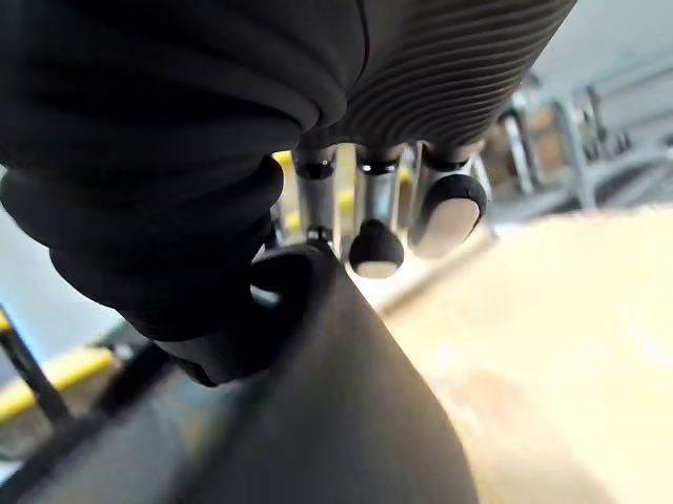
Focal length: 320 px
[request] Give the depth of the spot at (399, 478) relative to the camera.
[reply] 7.1 centimeters
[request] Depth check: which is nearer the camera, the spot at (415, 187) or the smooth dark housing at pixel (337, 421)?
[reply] the smooth dark housing at pixel (337, 421)
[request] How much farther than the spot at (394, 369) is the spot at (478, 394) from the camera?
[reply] 2.7 centimeters
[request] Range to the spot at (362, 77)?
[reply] 6.1 centimeters
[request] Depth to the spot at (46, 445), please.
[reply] 10.8 centimeters
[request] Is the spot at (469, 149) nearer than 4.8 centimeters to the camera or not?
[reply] no
